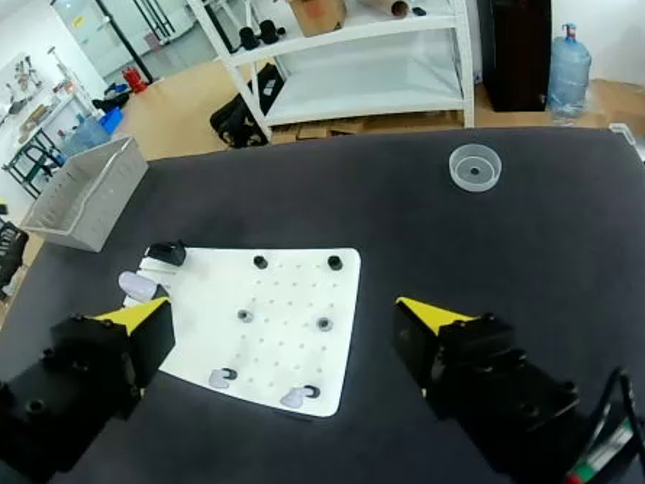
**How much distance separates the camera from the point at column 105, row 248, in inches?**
17.4 inches

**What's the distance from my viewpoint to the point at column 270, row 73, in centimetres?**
182.7 centimetres

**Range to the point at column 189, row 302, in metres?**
0.321 metres

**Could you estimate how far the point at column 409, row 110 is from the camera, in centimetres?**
134.7 centimetres

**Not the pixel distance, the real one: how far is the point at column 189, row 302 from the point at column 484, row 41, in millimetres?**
1748 millimetres

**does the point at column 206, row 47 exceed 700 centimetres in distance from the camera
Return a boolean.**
False

